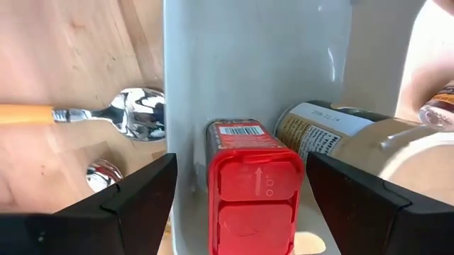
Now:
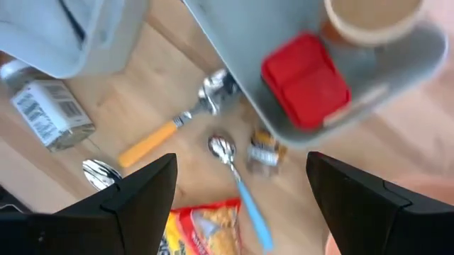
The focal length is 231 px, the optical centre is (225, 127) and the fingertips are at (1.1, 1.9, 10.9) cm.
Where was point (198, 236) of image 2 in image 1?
out of view
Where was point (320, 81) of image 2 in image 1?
[272, 218]
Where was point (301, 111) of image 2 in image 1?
[227, 245]
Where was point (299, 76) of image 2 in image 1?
[252, 203]
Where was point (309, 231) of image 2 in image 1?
out of view
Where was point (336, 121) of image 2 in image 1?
out of view
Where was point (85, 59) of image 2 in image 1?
out of view
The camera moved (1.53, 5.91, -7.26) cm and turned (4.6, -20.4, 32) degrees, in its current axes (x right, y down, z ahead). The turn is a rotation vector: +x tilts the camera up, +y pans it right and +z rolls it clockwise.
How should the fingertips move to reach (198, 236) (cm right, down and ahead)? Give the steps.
In image 1: out of view, so can't triangulate
Estimated depth ~ 26.9 cm
Right of the camera ~ -3.2 cm
Down from the camera ~ 12.9 cm
From the fingertips = (right, down, depth) - fingertips = (-3.2, 12.9, 26.9) - (1.1, 1.9, 10.9) = (-4.3, 11.0, 16.0) cm
If I closed now, would that point be between the fingertips? no
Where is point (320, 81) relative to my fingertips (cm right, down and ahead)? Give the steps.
In image 1: (272, 218)
Lens distortion: small
Corrected for the turn = (272, 218) rotated by (-4.6, 20.4, -32) degrees = (429, 185)
Parallax in x = 429 - 320 = 109 px
Pixels from centre = 429 - 225 = 204 px
Depth = (focal length * move right - pixels from centre * move ahead) / parallax = (231 * 1.53 - 204 * (-7.26)) / 109 = (353.43 - (-1481.04)) / 109 = 1834.47 / 109 = 16.8 cm
Right of the camera = (x - centre x) * depth / focal length = (320 - 225) * 16.8 / 231 = 6.9 cm
Down from the camera = (y - centre y) * depth / focal length = (81 - 127) * 16.8 / 231 = -3.3 cm
From the fingertips = (right, down, depth) - fingertips = (6.9, -3.3, 16.8) - (1.1, 1.9, 10.9) = (5.8, -5.2, 5.9) cm
If I closed now, would that point be between the fingertips? no
